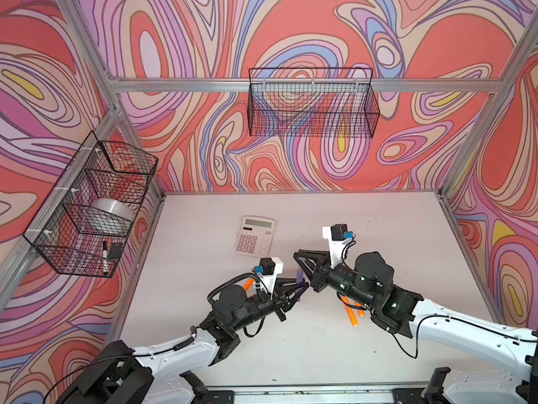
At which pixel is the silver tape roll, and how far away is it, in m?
(119, 209), 0.746 m
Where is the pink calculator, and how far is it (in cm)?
(254, 238), 106.3 cm
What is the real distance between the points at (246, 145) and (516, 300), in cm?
100.6
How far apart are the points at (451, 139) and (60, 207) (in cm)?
123.1
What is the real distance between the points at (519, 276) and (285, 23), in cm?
98.6
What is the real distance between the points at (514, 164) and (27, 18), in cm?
131.2
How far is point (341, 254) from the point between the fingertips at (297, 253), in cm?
11.2
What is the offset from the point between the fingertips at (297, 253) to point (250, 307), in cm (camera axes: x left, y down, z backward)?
10.6, 11.8, 4.0
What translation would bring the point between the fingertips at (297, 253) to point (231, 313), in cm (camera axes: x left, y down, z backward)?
13.8, 11.4, 9.8
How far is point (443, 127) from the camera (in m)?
1.08
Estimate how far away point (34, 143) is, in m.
0.66
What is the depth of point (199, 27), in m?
0.83
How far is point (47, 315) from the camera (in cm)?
69.0
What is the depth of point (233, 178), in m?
1.22
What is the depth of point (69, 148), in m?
0.76
